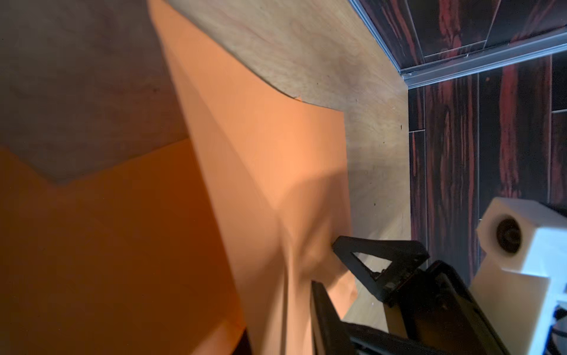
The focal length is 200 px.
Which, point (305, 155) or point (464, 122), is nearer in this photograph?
point (305, 155)

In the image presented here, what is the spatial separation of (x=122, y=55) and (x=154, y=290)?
0.242 feet

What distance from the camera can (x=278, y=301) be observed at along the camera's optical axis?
4.71 inches

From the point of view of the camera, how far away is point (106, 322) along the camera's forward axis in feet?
0.20

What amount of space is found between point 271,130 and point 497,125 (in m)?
0.62

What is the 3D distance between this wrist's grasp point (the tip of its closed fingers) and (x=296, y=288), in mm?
45

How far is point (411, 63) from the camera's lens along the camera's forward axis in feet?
1.54

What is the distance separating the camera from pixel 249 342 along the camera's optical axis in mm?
62

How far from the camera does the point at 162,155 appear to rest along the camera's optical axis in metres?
0.07

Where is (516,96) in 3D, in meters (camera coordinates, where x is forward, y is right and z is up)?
(0.443, 0.506, 0.175)

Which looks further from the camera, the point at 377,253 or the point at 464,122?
the point at 464,122

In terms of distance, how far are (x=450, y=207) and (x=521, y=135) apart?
0.21 meters

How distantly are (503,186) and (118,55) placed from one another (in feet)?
2.29

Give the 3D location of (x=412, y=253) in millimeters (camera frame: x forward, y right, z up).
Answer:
(169, 104, -58)

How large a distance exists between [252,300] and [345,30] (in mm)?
239

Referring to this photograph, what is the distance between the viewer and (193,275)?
8.0 centimetres

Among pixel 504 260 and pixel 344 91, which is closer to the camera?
pixel 504 260

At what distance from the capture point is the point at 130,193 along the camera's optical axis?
2.57 inches

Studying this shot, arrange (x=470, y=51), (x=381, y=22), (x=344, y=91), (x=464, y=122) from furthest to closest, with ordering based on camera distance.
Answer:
(x=464, y=122)
(x=470, y=51)
(x=381, y=22)
(x=344, y=91)

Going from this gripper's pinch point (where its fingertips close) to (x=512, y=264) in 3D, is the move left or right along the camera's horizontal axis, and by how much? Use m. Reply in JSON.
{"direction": "right", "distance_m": 0.127}

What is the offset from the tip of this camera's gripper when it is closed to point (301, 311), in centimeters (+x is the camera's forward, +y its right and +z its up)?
(4.6, 0.8, -3.7)

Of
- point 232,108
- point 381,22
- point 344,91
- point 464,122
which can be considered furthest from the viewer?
point 464,122

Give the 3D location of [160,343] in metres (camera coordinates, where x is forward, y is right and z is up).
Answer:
(0.071, -0.046, -0.055)

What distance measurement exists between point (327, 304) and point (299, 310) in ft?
0.23

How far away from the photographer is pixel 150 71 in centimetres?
6.9

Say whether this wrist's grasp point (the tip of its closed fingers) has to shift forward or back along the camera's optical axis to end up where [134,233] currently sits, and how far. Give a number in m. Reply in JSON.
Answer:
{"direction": "back", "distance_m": 0.029}

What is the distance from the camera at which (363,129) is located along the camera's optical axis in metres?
0.24
